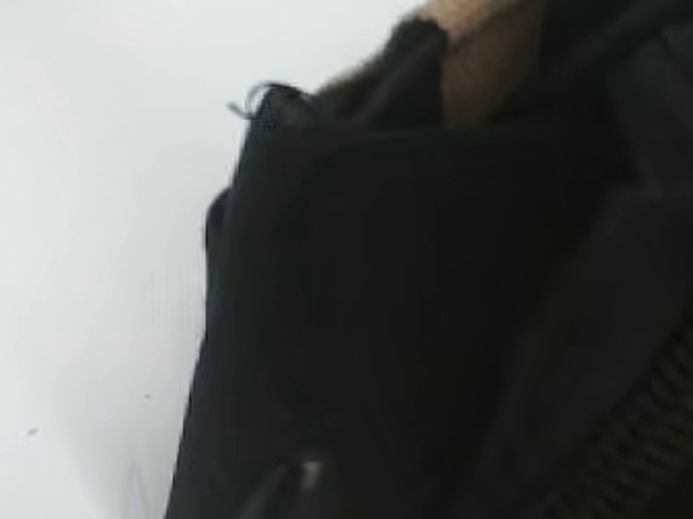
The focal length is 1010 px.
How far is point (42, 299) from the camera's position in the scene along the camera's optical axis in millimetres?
338

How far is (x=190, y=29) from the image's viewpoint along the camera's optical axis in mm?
420

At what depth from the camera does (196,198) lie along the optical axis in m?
0.37

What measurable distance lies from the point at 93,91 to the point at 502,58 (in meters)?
0.26

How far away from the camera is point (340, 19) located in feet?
1.41

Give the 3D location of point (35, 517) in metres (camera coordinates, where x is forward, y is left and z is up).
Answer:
(0.291, 0.087, -0.073)

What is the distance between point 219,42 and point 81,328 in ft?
0.47

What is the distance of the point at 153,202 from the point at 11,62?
0.09 metres

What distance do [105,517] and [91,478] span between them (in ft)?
0.04

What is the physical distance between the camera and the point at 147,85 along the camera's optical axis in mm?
401

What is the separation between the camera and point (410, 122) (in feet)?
0.51

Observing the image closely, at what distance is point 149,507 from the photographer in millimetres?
294

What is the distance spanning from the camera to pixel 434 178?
0.14m

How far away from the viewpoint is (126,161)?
376 mm

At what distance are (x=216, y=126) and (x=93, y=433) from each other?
13.3cm

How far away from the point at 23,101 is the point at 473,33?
274mm

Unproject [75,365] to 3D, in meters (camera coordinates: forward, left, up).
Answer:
(0.322, 0.084, -0.033)

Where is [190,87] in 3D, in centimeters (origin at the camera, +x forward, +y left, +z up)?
(40.1, 6.1, 6.7)
